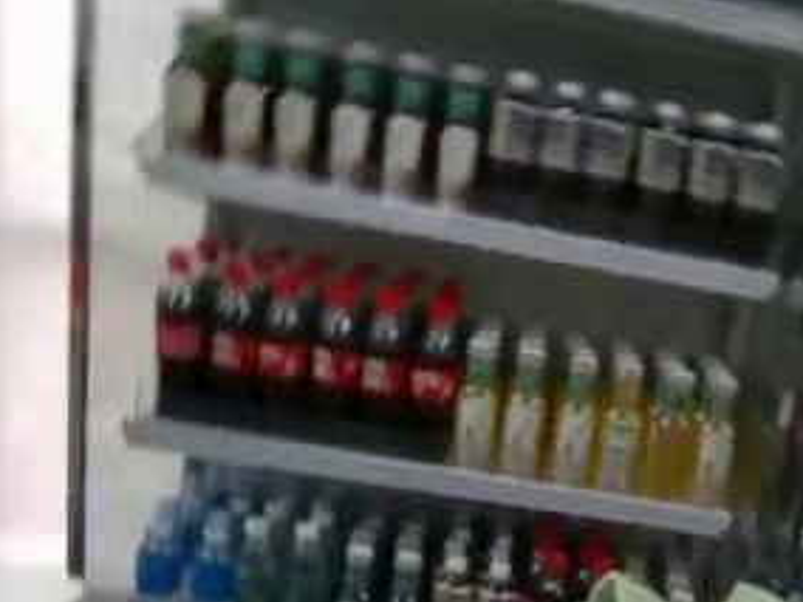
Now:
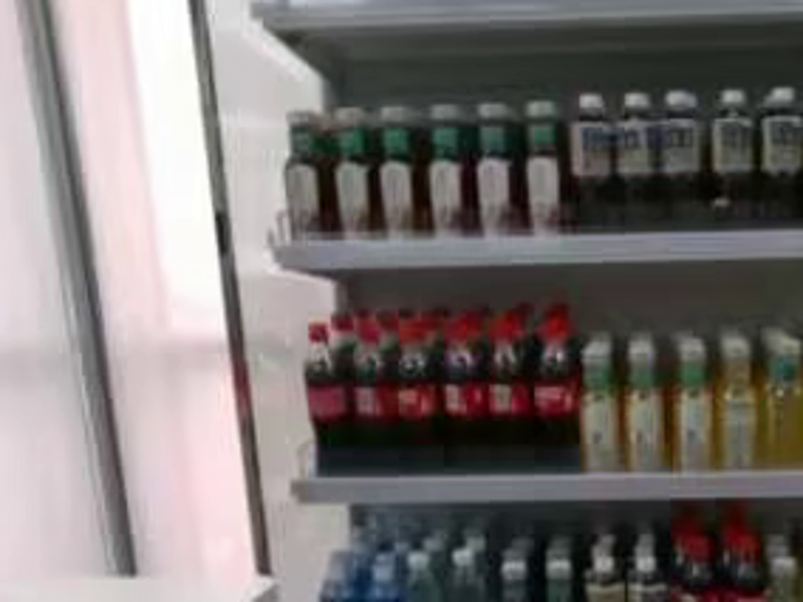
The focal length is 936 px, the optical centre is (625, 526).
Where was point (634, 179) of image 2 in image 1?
[554, 172]
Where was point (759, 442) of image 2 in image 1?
[636, 467]
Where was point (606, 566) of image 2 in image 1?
[458, 566]
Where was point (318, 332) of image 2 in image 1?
[178, 259]
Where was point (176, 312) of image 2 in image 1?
[10, 181]
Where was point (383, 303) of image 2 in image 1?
[258, 239]
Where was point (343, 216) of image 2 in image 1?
[227, 140]
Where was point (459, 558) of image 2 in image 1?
[302, 532]
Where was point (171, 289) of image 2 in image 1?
[10, 161]
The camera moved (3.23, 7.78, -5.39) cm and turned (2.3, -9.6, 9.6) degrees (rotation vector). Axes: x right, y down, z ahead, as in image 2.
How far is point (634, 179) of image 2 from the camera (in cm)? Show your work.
Same point in image 1: (554, 172)
Lens distortion: small
With the camera's turn undone = (554, 172) rotated by (-2.3, 9.6, -9.6) degrees = (656, 219)
Disparity in y = 219 - 179 = 40 px
Pixels from centre = 219 - 526 = -307 px
Depth = (focal length * move down - pixels from centre * move ahead) / disparity = (936 * 7.78 - (-307) * (-5.39)) / 40 = (7282.08 - 1654.73) / 40 = 5627.35 / 40 = 140.7 cm
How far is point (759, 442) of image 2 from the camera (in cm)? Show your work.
Same point in image 1: (636, 467)
Lens distortion: small
With the camera's turn undone = (636, 467) rotated by (-2.3, 9.6, -9.6) degrees = (787, 490)
Disparity in y = 490 - 442 = 48 px
Pixels from centre = 490 - 526 = -36 px
Depth = (focal length * move down - pixels from centre * move ahead) / disparity = (936 * 7.78 - (-36) * (-5.39)) / 48 = (7282.08 - 194.04) / 48 = 7088.04 / 48 = 147.7 cm
